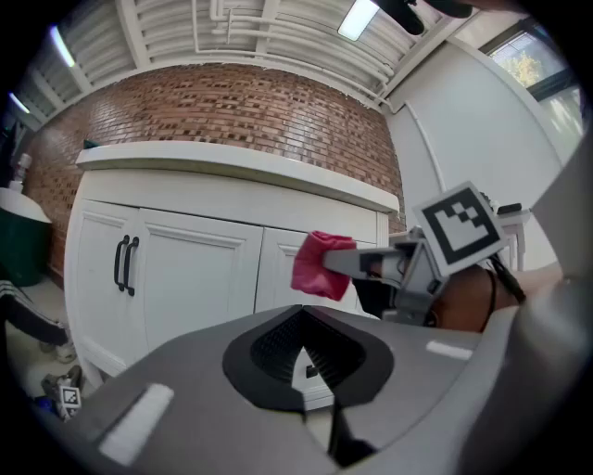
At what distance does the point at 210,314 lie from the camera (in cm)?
22.9

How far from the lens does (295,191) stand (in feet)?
0.993

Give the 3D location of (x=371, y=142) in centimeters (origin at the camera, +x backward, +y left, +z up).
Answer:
(-108.5, -70.1, 89.1)

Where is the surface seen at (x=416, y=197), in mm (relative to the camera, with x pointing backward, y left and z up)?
(-1018, -1084, 359)

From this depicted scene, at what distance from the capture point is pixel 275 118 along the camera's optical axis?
2.756ft

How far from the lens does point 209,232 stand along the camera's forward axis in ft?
0.810

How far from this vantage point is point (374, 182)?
1018 mm

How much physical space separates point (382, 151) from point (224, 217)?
1.518m

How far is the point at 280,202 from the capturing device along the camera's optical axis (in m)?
0.291

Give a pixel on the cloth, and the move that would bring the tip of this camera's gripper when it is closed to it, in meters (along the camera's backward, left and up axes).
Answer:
(320,266), offset (-0.075, -0.023, 0.013)

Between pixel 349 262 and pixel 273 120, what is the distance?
113.1 cm

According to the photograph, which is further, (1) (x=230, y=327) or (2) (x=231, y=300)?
(2) (x=231, y=300)

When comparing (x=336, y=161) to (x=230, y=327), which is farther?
(x=336, y=161)

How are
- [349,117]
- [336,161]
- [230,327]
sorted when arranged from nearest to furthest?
1. [230,327]
2. [336,161]
3. [349,117]

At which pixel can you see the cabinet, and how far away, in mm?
(195, 270), 233 mm

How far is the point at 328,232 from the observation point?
31.1 cm

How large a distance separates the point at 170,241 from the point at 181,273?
0.218 feet

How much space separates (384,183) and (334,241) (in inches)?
48.18

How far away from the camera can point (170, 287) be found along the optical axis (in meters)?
0.213
